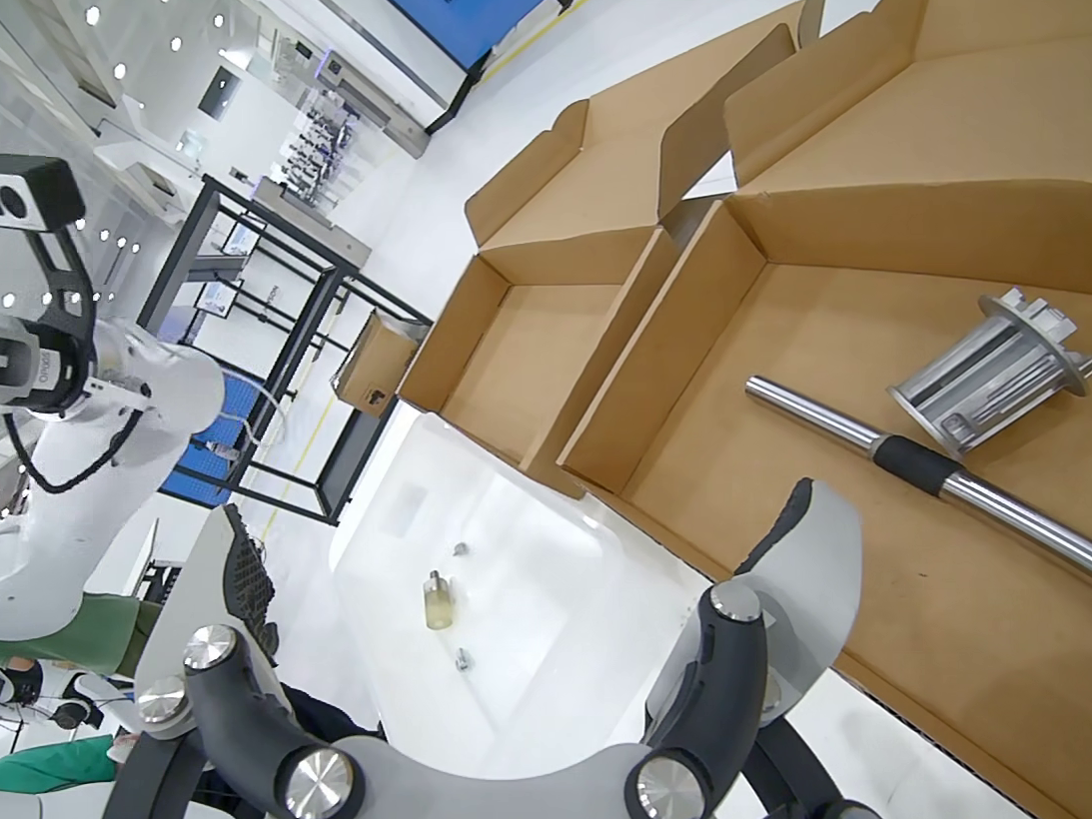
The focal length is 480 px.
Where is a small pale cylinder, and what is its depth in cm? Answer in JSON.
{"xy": [440, 600], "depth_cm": 46.3}
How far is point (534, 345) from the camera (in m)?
0.537
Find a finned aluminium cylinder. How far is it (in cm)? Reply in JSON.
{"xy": [995, 374], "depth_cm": 17.6}
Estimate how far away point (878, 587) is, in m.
0.218
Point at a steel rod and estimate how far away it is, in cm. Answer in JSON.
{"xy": [950, 479], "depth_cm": 19.9}
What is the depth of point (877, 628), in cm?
21.2
